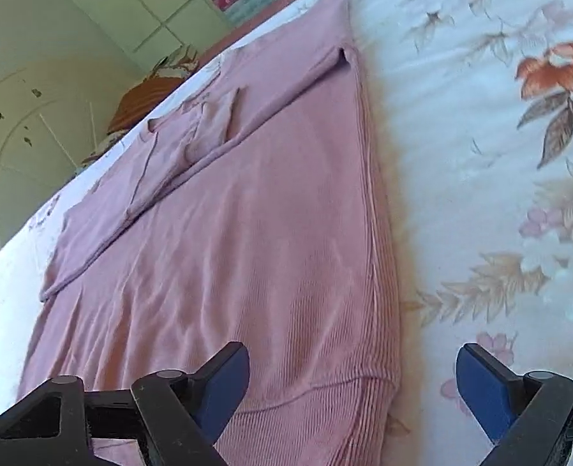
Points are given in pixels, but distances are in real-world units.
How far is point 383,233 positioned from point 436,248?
0.115ft

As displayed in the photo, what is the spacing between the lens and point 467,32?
300 mm

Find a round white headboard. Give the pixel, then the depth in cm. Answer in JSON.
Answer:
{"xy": [9, 152], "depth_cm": 159.8}

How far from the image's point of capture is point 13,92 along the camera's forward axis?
5.688ft

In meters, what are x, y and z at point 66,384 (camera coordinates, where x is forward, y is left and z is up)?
(0.083, 0.044, -0.029)

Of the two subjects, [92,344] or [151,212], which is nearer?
[92,344]

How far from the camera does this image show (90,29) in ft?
8.126

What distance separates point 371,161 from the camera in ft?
0.938

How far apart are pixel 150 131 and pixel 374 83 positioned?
1.488ft

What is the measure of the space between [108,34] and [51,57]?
0.629 metres

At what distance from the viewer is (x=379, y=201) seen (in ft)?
0.854

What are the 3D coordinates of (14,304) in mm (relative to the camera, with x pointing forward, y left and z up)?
(701, 461, -116)

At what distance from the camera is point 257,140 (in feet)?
1.406

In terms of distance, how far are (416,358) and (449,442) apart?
0.137ft

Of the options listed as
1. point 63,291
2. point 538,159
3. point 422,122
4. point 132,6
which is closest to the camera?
point 538,159

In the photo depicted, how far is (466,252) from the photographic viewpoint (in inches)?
7.93

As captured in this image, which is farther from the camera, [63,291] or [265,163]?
[63,291]

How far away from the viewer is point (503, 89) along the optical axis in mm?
242
